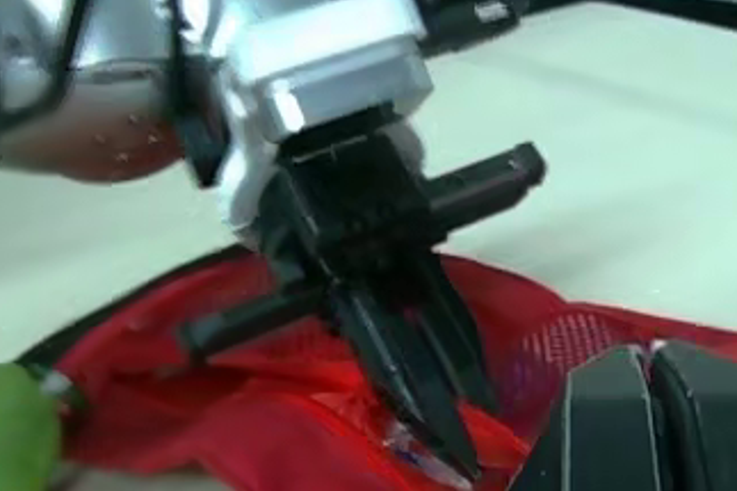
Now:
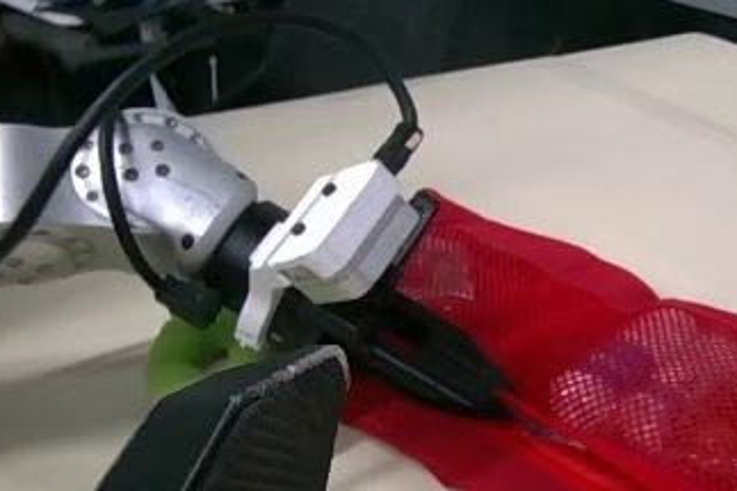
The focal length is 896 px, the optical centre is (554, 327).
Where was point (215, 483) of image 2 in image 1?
on the gripper
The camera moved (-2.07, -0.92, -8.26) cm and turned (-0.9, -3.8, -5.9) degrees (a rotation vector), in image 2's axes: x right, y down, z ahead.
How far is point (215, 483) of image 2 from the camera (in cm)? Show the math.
Match in image 1: it moves with the camera, so can't triangulate
Depth: about 6.8 cm
